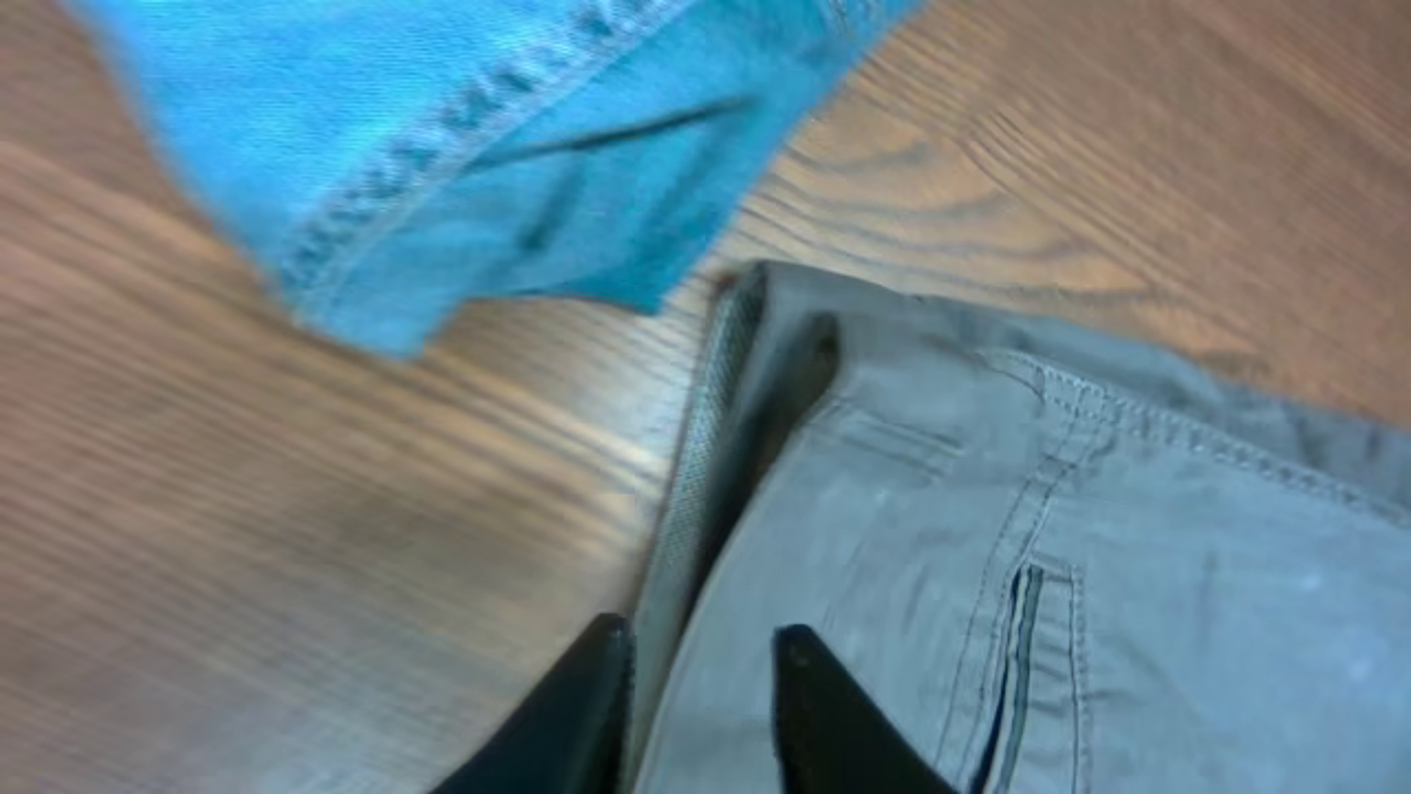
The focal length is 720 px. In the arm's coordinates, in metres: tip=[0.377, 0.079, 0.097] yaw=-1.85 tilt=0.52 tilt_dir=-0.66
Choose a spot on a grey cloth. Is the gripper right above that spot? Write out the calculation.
Grey cloth: at (1081, 539)
Where the gripper would land: (621, 523)
Gap right in the picture ≈ 0.150 m
Gap up in the picture ≈ -0.009 m
Picture right, in the arm's axes = (cos(yaw), sin(yaw)) = (cos(-1.85), sin(-1.85)) = (-0.276, -0.961)
Picture up, in the arm's axes = (-sin(yaw), cos(yaw)) = (0.961, -0.276)
Move = gap right · picture right + gap up · picture up = 0.150 · (-0.276, -0.961) + (-0.009) · (0.961, -0.276) = (-0.050, -0.142) m
Goal = tip + move = (0.377, 0.079) + (-0.050, -0.142) = (0.327, -0.063) m
Distance to move = √((-0.050)² + (-0.142)²) = 0.151 m
Lined up (within 0.02 m)? 0.151 ≥ 0.02, so no
